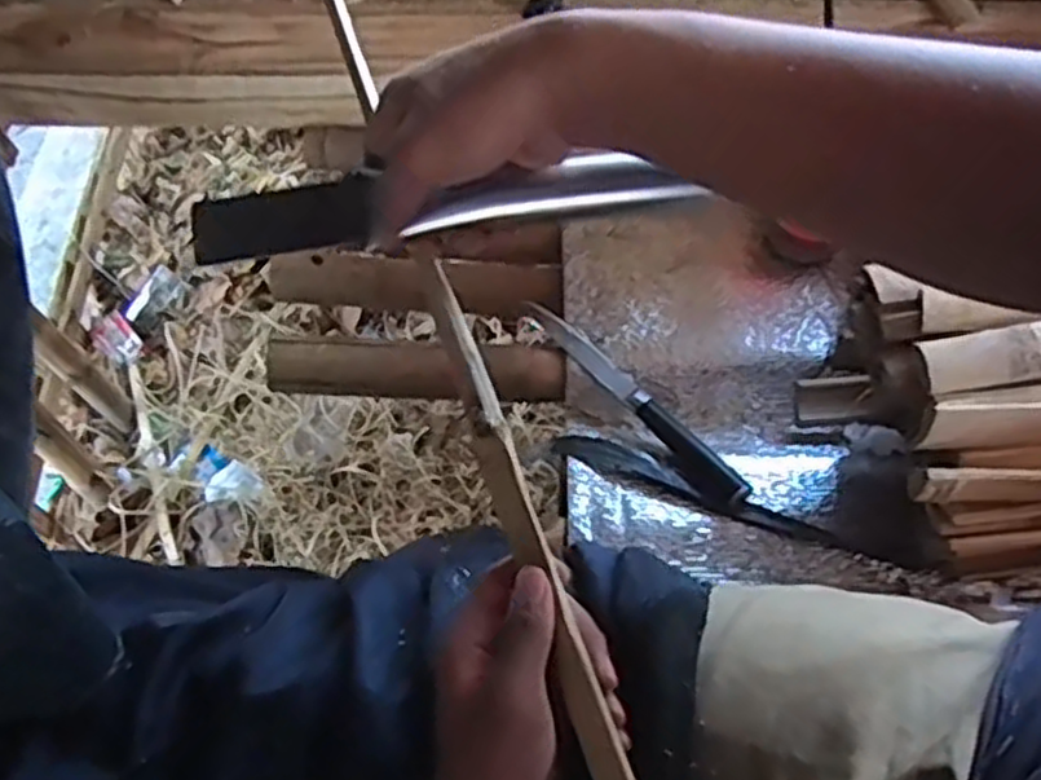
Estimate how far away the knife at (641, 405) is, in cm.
68.1
